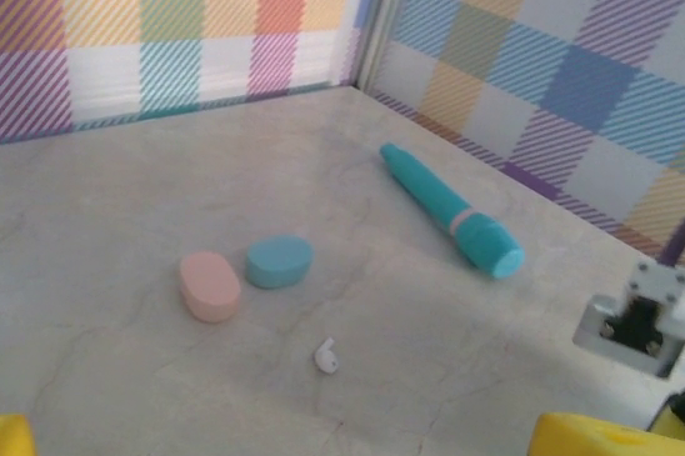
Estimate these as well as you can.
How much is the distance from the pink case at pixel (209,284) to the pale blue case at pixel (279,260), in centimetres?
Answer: It comes to 6.6 centimetres.
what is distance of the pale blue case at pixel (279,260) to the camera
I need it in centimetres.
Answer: 40.4 centimetres or so.
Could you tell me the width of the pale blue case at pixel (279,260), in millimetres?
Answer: 56 millimetres or so.
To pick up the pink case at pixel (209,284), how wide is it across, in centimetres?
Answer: Around 4.4 centimetres, I'd say.
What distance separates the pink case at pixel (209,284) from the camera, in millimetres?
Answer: I'd say 367 millimetres.
